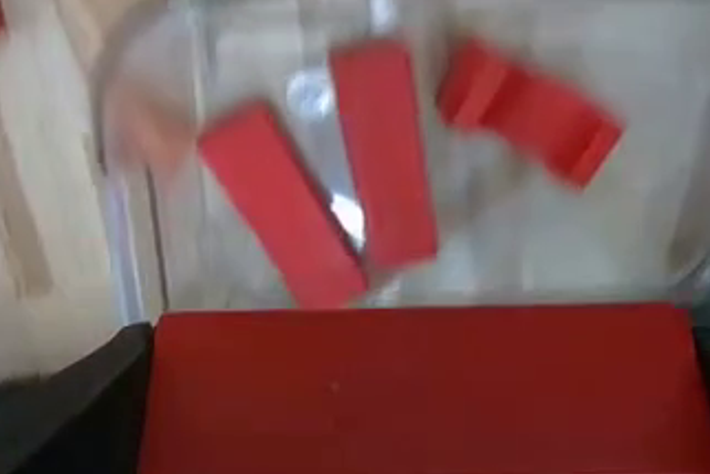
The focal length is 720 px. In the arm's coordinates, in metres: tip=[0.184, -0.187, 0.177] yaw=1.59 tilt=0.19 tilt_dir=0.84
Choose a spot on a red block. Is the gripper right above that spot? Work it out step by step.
Red block: at (422, 400)
Where the gripper would land: (429, 360)
Gap right in the image: about -0.004 m
Gap up in the image: about 0.005 m (measured in the arm's xy plane; from this camera angle, the point appears below the landing spot)
Image right, in the arm's axes = (cos(yaw), sin(yaw)) = (cos(1.59), sin(1.59)) = (-0.019, 1.000)
Image up, in the arm's axes = (-sin(yaw), cos(yaw)) = (-1.000, -0.019)
Move = gap right * image right + gap up * image up = -0.004 * (-0.019, 1.000) + 0.005 * (-1.000, -0.019) = (-0.005, -0.004) m
New position = tip + move = (0.184, -0.187) + (-0.005, -0.004) = (0.179, -0.191) m
Length of the move = sqrt((-0.005)^2 + (-0.004)^2) = 0.006 m
Lined up (within 0.02 m)? 0.006 < 0.02, so yes
